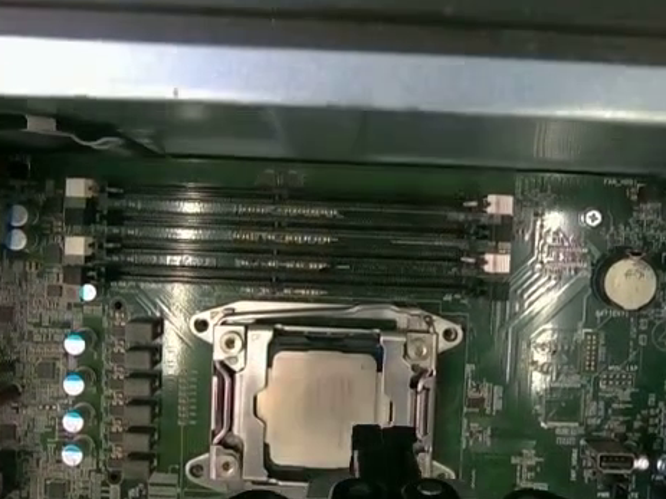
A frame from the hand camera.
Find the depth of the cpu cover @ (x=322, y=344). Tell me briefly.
It's about 8.4 inches away.
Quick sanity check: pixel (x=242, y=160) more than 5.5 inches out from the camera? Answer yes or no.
yes
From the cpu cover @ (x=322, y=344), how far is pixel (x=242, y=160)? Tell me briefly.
Roughly 2.9 inches in a straight line.
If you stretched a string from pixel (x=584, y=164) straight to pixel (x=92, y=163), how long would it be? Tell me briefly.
About 6.9 inches, straight-line.
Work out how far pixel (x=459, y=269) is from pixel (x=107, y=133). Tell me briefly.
5.2 inches or so.
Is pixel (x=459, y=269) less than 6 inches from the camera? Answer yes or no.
no
